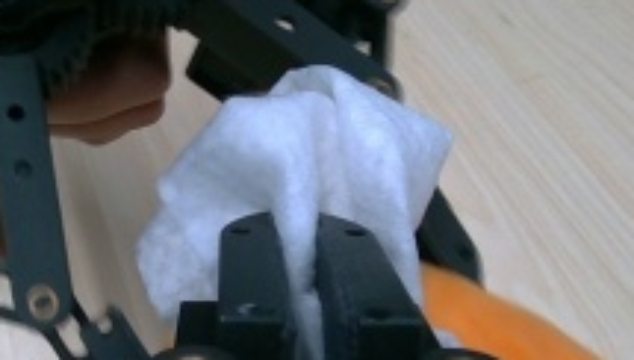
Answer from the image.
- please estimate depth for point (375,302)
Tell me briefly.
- The distance between the lens and point (375,302) is 7.6cm.
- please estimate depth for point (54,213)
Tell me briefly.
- The distance between the lens and point (54,213) is 10.7cm.
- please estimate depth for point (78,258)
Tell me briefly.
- The distance between the lens and point (78,258) is 24.0cm.
